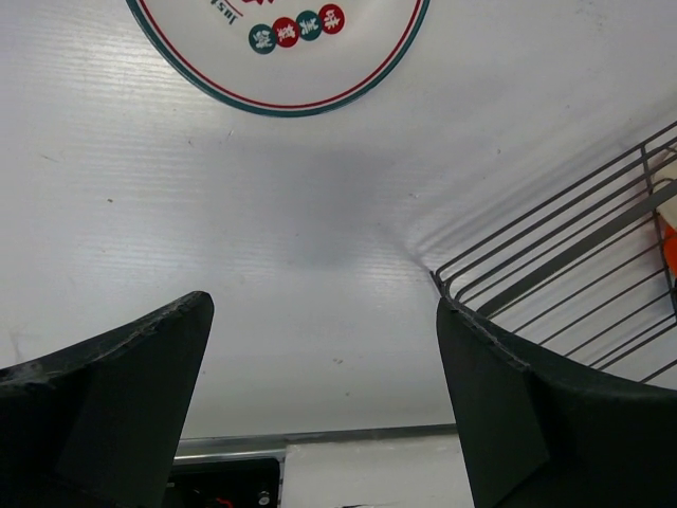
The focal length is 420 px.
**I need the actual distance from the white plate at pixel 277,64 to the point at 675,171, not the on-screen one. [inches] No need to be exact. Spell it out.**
Fourteen inches

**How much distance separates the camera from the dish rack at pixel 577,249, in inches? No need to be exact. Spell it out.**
Fourteen inches

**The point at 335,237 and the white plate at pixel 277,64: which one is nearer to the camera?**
The white plate at pixel 277,64

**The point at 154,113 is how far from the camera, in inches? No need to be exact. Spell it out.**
Ten inches

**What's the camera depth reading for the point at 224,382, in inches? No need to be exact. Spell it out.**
Fourteen inches

